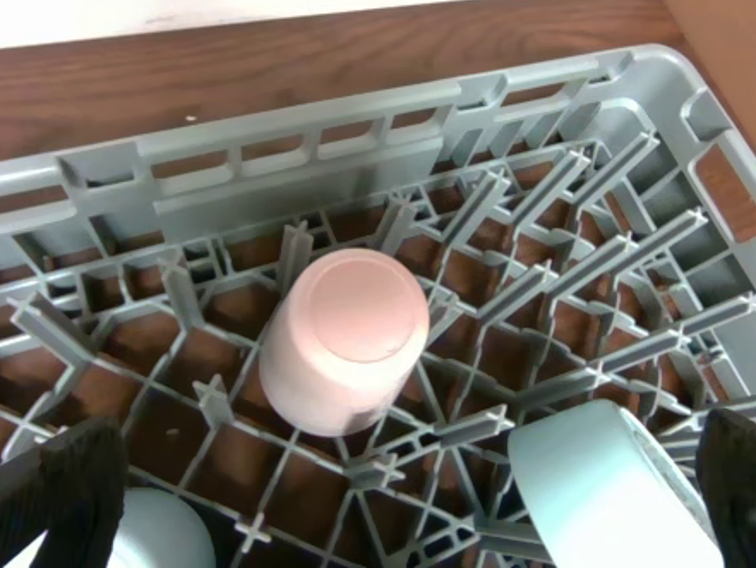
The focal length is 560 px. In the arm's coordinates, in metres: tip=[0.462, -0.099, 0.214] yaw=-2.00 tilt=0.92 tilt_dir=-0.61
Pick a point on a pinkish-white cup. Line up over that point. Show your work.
Pinkish-white cup: pixel (345, 338)
Where the gripper would land: (315, 509)
Offset right in the picture: about -0.002 m
Offset up in the picture: about 0.056 m
Picture right, in the arm's axes = (cos(yaw), sin(yaw)) = (cos(-2.00), sin(-2.00)) = (-0.416, -0.909)
Picture up, in the arm's axes = (-sin(yaw), cos(yaw)) = (0.909, -0.416)
Move = offset right * picture right + offset up * picture up = -0.002 * (-0.416, -0.909) + 0.056 * (0.909, -0.416) = (0.052, -0.021) m
New position = tip + move = (0.462, -0.099) + (0.052, -0.021) = (0.514, -0.120) m
Length of the move = sqrt(0.052^2 + (-0.021)^2) = 0.056 m
Lined up before the move (within 0.02 m)? 0.056 >= 0.02, so no
